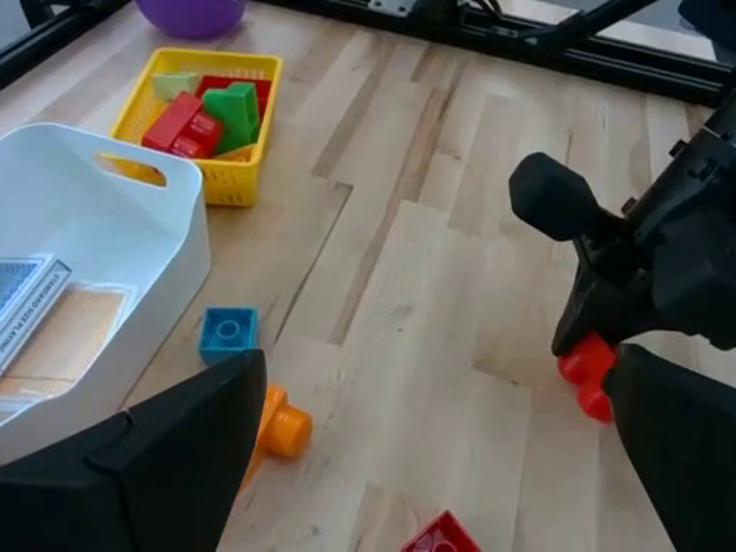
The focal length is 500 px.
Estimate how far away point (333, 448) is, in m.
0.30
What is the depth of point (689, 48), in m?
0.64
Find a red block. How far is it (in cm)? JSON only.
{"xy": [183, 135], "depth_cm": 37.0}
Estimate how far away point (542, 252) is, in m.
0.41
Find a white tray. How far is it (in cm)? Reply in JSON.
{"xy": [29, 201], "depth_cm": 34.5}
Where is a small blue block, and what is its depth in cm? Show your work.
Location: (227, 338)
Opposite edges: (201, 336), (256, 336)
Size in pixels = 256 - 201 = 55 px
Actual size: about 3.6 cm
Depth = focal length * actual size / size in pixels = 500 * 3.6 / 55 = 32.7 cm
